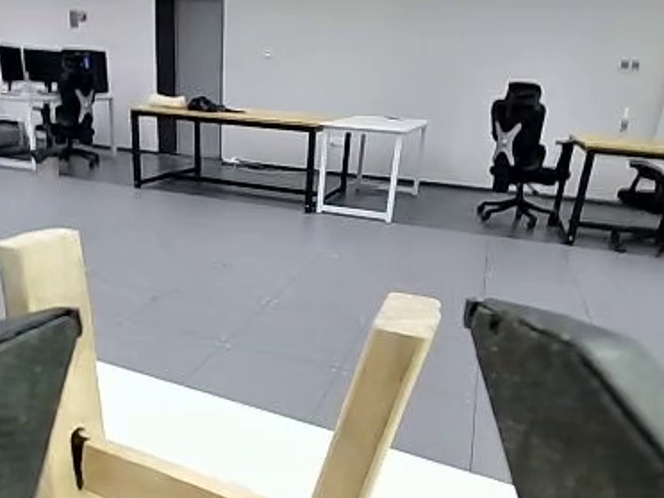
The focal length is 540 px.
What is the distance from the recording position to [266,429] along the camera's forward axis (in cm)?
46.3

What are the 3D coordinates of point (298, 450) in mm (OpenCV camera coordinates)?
(-27, 166, 441)

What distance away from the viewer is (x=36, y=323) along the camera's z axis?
8.1 centimetres

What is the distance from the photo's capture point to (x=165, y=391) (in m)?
0.501

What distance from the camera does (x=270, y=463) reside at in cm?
42.5

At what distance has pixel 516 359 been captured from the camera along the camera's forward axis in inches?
3.37

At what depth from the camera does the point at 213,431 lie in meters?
0.455

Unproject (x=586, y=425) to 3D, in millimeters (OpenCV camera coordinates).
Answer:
(31, 22, 69)

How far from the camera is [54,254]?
0.147 metres

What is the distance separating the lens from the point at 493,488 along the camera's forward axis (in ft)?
1.337

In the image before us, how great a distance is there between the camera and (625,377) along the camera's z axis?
0.221 ft

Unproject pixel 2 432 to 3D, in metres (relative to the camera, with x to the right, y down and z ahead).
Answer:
(-0.045, 0.025, 0.071)
